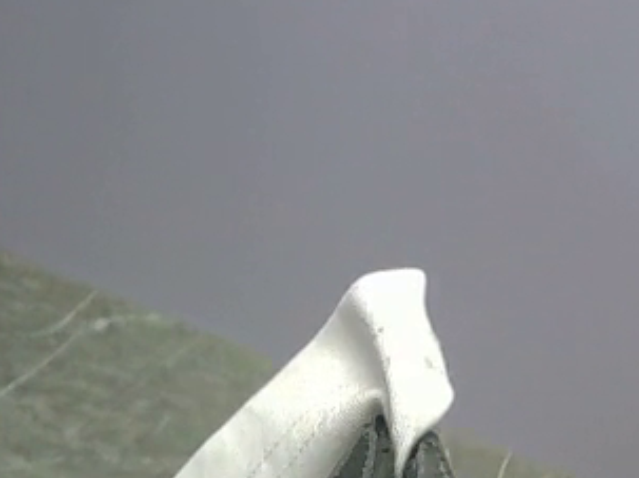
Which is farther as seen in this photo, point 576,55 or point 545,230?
point 545,230

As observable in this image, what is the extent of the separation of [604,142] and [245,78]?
320 mm

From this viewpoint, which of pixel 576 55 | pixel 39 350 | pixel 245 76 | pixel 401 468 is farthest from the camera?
pixel 39 350

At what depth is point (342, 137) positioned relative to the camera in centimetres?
76.9

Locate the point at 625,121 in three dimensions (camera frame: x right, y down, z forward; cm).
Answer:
(26.8, -10.5, 71.3)

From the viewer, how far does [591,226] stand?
30.60 inches

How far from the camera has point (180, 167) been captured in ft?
2.67

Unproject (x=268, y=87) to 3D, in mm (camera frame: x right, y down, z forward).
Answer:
(-41, -130, 753)

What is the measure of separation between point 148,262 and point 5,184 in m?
0.15

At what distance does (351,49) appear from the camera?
722mm

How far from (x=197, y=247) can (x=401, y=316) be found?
28.44 inches

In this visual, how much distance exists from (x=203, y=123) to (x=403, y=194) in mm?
193

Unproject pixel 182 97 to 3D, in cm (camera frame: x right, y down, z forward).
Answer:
(-11.7, -12.2, 77.3)

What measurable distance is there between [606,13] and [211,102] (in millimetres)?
345

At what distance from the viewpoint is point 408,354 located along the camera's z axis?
14.9 cm

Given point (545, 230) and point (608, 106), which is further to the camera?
point (545, 230)

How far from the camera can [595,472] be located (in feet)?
3.20

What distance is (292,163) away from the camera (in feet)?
2.60

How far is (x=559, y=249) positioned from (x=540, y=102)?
0.16 metres

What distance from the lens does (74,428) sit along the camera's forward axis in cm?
77.3

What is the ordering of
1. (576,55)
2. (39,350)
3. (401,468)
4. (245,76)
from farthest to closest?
(39,350)
(245,76)
(576,55)
(401,468)

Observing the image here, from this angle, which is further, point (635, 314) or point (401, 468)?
point (635, 314)

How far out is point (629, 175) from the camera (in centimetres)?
74.2
